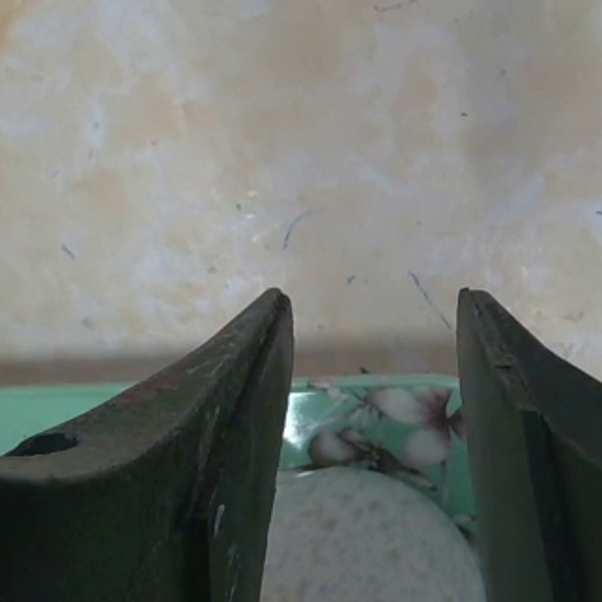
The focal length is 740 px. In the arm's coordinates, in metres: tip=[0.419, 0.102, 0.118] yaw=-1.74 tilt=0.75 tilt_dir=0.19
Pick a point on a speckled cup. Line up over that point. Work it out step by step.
Speckled cup: at (358, 558)
Spot straight below the gripper: (475, 218)
Offset right in the picture: about -0.019 m
Offset up in the picture: about -0.090 m
Picture right, in the arm's axes = (cos(yaw), sin(yaw)) = (cos(-1.74), sin(-1.74)) = (-0.168, -0.986)
Picture up, in the arm's axes = (-sin(yaw), cos(yaw)) = (0.986, -0.168)
Move = offset right * picture right + offset up * picture up = -0.019 * (-0.168, -0.986) + (-0.090) * (0.986, -0.168) = (-0.086, 0.034) m
Target = tip + move = (0.419, 0.102) + (-0.086, 0.034) = (0.333, 0.136) m
Distance to move = sqrt((-0.086)^2 + 0.034^2) = 0.092 m
Lined up before moving (within 0.02 m)? 0.092 >= 0.02, so no
